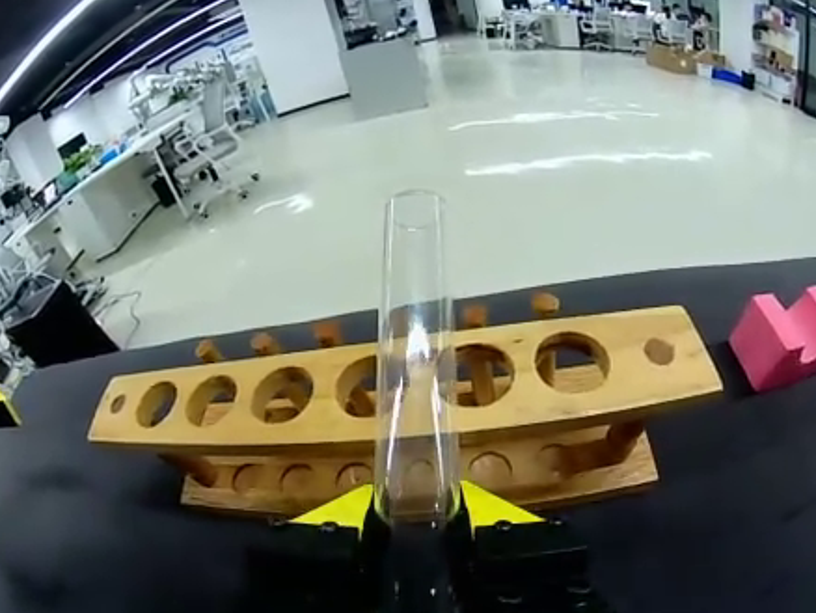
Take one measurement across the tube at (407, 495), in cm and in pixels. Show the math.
Real span ≈ 2.2 cm
Edges: (375, 495), (459, 495)
Span in pixels = 459 - 375 = 84 px
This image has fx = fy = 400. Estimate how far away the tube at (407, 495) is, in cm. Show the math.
Depth = focal length · real span / span in pixels = 400 · 2.2 / 84 = 10.5 cm
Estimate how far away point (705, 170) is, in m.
1.901
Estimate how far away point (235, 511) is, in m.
0.169
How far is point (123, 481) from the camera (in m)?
0.193
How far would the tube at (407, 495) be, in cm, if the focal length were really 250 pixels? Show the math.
Depth = focal length · real span / span in pixels = 250 · 2.2 / 84 = 6.5 cm
